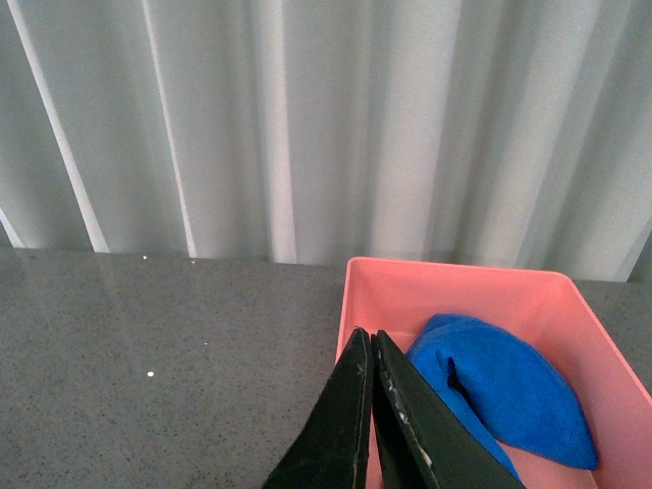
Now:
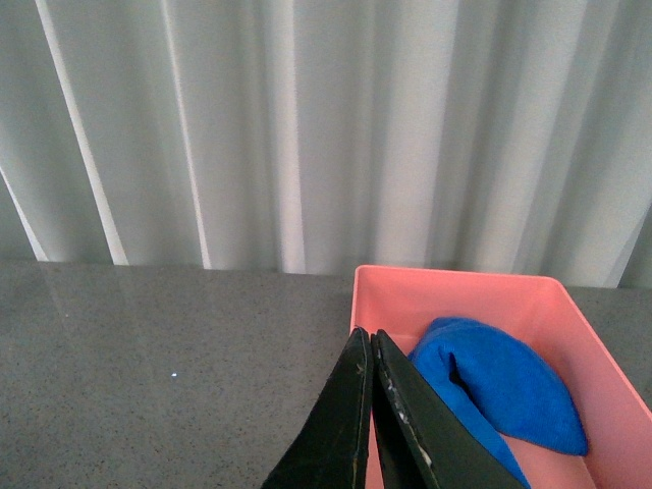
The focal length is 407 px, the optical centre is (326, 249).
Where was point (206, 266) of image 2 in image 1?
[191, 254]
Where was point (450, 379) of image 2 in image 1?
[449, 385]
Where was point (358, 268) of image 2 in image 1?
[350, 260]
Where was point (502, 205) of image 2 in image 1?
[507, 193]
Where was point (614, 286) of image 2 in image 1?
[624, 280]
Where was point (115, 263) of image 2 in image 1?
[95, 250]
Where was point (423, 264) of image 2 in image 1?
[421, 255]
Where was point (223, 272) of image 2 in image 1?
[209, 261]
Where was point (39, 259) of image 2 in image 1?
[14, 245]
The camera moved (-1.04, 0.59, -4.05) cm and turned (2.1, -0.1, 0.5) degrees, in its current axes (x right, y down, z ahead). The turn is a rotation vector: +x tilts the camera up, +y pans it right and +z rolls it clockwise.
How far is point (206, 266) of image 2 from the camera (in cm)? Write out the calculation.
Match in image 1: (191, 254)
Lens distortion: small
Without the rotation = (191, 254) rotated by (-2.1, 0.1, -0.5) degrees = (192, 270)
Parallax in x = 192 - 206 = -14 px
Pixels from centre = 192 - 326 = -134 px
Depth = (focal length × move right - pixels from centre × move ahead) / parallax = (407 × (-1.04) - (-134) × (-4.05)) / (-14) = (-423.28 - 542.7) / (-14) = -965.98 / (-14) = 69.0 cm
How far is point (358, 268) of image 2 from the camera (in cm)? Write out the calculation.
Match in image 1: (350, 260)
Lens distortion: small
Without the rotation = (350, 260) rotated by (-2.1, 0.1, -0.5) degrees = (351, 275)
Parallax in x = 351 - 358 = -7 px, too small to triangulate
Estimated depth ≈ 51.1 cm
